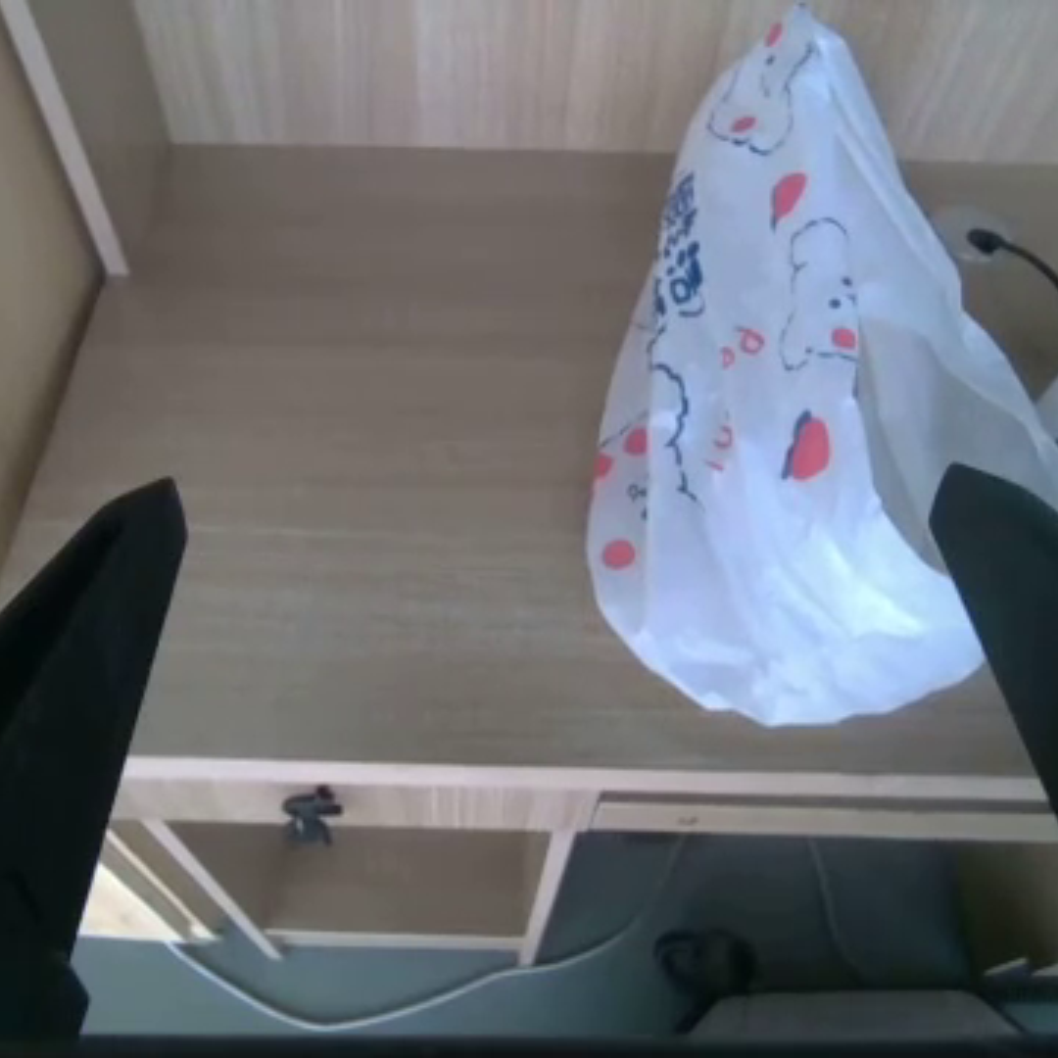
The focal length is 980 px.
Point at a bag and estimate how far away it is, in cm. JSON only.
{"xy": [812, 383], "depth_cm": 40.8}
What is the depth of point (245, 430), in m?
0.567
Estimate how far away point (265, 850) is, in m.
0.966
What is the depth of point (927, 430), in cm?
53.7
